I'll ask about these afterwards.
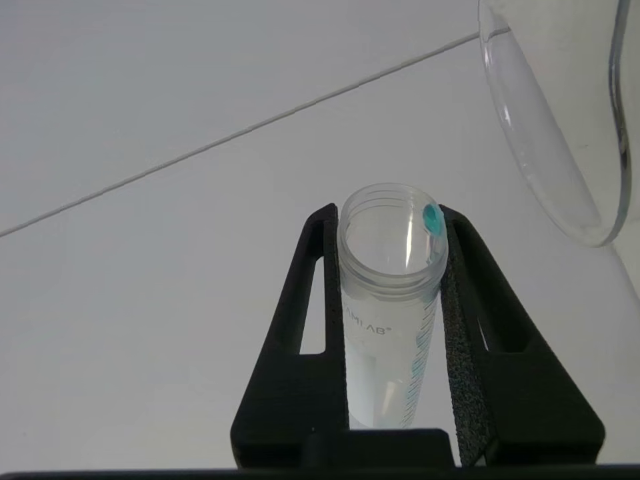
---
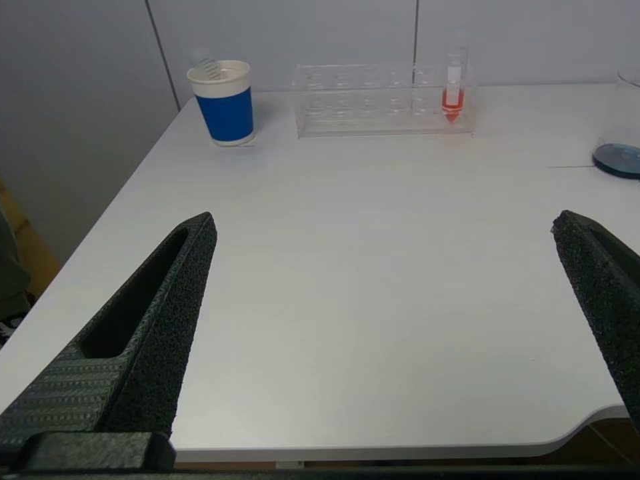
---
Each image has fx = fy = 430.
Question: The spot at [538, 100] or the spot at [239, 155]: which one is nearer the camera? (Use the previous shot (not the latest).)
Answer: The spot at [538, 100].

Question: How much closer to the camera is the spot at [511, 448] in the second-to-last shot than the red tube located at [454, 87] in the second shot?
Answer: 18.8 inches.

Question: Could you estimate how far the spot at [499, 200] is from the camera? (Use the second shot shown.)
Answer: 17.5 inches.

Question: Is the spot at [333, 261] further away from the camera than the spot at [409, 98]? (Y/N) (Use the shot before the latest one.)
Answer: N.

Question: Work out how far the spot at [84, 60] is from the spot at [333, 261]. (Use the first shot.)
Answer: 19.8 inches.

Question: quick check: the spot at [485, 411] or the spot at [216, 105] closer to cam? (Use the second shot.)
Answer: The spot at [485, 411].

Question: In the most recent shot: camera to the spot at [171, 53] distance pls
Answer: 28.0 inches.

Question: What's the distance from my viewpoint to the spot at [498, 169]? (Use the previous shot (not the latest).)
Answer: 14.4 inches.

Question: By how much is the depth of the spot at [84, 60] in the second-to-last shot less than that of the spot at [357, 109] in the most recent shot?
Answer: 3.2 inches.

